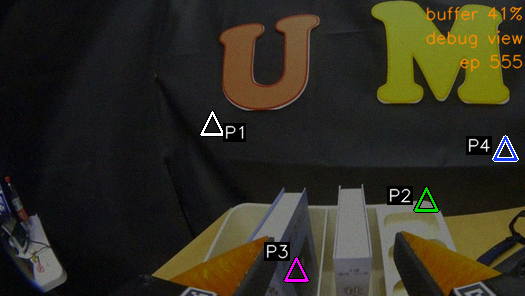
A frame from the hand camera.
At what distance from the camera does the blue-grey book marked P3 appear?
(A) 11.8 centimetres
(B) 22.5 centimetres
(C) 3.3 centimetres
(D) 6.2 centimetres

(B)

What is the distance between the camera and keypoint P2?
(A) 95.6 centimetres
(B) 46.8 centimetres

(B)

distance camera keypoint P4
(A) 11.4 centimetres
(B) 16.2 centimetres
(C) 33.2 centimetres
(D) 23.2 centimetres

(C)

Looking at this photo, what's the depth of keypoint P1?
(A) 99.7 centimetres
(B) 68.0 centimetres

(B)

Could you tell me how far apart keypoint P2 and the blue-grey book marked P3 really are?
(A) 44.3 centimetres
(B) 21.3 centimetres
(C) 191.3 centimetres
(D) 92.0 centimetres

(A)

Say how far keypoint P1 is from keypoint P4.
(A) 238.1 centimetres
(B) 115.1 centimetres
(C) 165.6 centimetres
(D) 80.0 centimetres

(D)

